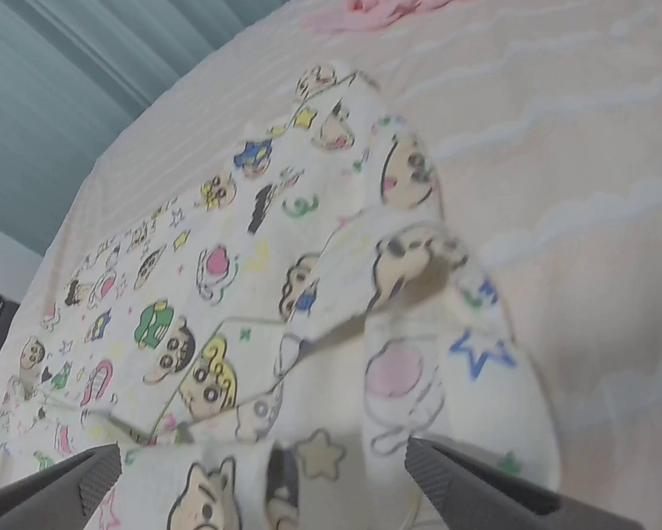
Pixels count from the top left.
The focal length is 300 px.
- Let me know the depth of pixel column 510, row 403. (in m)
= 0.087
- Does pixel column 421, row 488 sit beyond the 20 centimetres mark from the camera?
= no
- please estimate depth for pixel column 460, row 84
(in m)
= 0.214
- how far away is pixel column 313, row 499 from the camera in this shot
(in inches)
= 4.1
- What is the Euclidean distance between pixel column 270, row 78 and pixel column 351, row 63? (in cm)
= 16.7
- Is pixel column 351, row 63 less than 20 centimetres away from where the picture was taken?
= no
